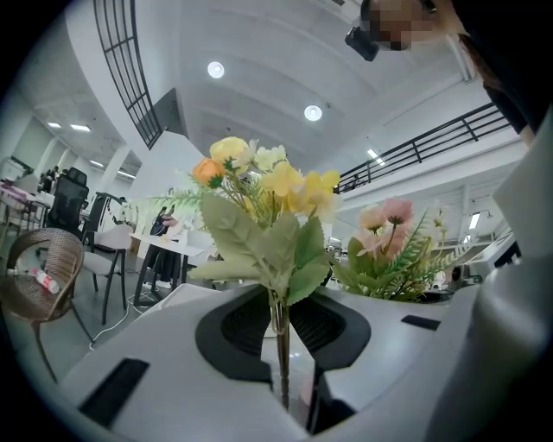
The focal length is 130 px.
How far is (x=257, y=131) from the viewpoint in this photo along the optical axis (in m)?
4.38

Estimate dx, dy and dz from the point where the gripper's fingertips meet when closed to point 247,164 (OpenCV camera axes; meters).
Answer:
(-0.035, -0.105, 0.004)

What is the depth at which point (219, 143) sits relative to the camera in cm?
11.3

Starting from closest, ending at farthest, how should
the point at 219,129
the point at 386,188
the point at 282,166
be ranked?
the point at 282,166 → the point at 386,188 → the point at 219,129

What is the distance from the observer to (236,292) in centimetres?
8.2

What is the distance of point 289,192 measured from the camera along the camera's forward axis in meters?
0.11

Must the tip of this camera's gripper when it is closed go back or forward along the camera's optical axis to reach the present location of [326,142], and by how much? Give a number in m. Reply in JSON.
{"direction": "forward", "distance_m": 4.059}

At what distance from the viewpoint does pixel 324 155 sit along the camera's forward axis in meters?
4.67

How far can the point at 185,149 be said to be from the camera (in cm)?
288.0

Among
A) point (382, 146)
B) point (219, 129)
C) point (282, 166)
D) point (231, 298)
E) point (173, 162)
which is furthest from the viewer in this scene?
point (219, 129)

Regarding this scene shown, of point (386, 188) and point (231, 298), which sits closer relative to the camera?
point (231, 298)

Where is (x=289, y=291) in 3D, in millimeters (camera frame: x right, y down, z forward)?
(9, 54, 92)

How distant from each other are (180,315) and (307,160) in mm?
5811

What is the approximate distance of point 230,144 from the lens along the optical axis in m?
0.11

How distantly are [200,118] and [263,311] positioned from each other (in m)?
6.20

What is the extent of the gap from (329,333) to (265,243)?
0.07m

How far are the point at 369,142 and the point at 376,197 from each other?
2668 millimetres

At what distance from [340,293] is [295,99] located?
4767mm

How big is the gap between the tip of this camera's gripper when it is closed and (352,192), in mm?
3496

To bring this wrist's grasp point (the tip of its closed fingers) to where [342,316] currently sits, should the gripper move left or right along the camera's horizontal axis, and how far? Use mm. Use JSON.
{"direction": "right", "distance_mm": 27}

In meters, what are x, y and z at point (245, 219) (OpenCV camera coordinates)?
(-0.023, 0.000, 0.092)

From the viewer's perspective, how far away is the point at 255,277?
91 millimetres

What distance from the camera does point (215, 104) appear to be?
3383 millimetres

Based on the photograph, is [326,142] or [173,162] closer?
[173,162]

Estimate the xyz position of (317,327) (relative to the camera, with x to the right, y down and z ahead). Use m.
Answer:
(0.027, 0.072, 0.070)

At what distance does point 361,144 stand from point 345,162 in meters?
0.99

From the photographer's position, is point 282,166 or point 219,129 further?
point 219,129
